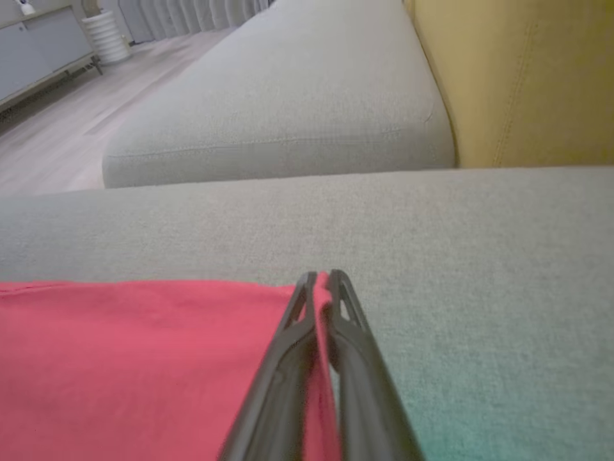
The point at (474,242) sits 0.186 m from the camera.
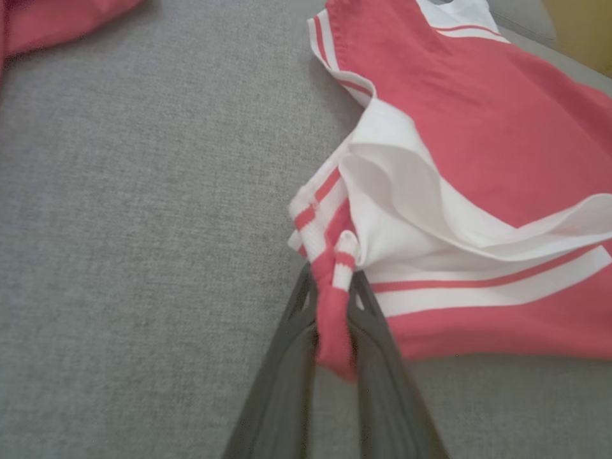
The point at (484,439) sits 0.121 m from the camera.
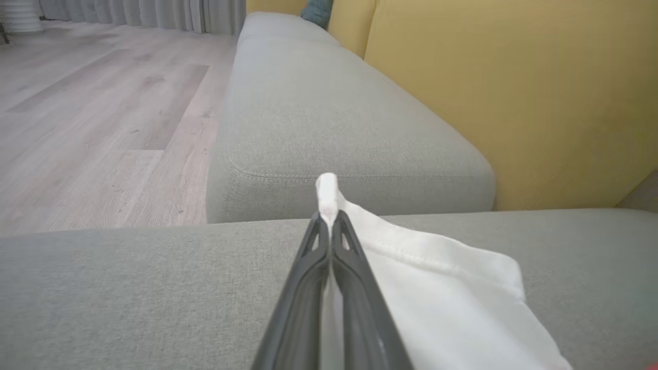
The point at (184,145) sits 1.003 m from the camera.
